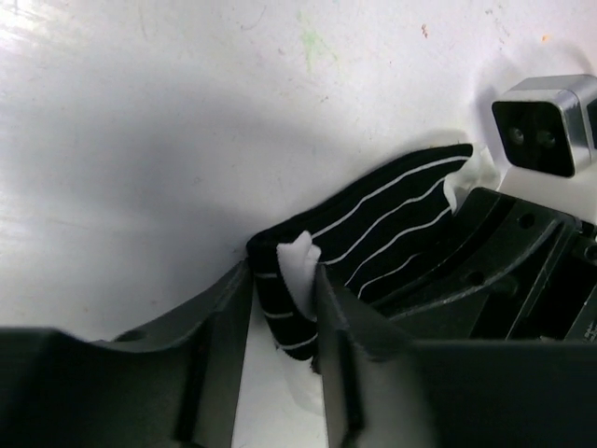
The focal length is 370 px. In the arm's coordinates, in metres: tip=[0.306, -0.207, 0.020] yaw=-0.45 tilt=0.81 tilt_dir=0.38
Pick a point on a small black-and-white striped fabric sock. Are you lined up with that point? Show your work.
Small black-and-white striped fabric sock: at (374, 231)
Going straight down, the gripper lands at: (282, 269)
Gap right in the picture: about 0.051 m
Gap up in the picture: about 0.007 m
Picture right, in the arm's axes = (cos(yaw), sin(yaw)) = (cos(-0.45), sin(-0.45)) = (0.900, -0.435)
Picture up, in the arm's axes = (-sin(yaw), cos(yaw)) = (0.435, 0.900)
Move = gap right * picture right + gap up * picture up = 0.051 * (0.900, -0.435) + 0.007 * (0.435, 0.900) = (0.049, -0.016) m
Target = tip + move = (0.306, -0.207) + (0.049, -0.016) = (0.355, -0.223) m
Distance to move = sqrt(0.049^2 + (-0.016)^2) = 0.052 m
Lined up (within 0.02 m)? 0.052 >= 0.02, so no
